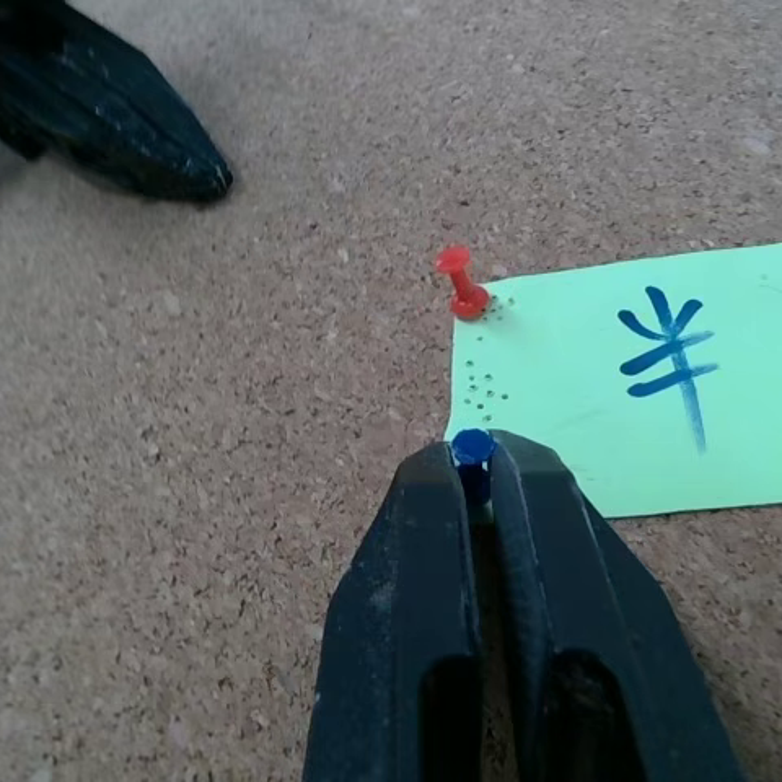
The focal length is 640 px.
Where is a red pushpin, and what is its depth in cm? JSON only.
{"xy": [463, 284], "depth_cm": 12.2}
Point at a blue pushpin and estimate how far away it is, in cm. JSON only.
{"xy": [473, 448], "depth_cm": 9.4}
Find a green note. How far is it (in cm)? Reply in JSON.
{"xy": [676, 382], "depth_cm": 11.0}
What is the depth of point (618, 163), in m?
0.14
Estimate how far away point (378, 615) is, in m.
0.06
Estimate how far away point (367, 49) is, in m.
0.19
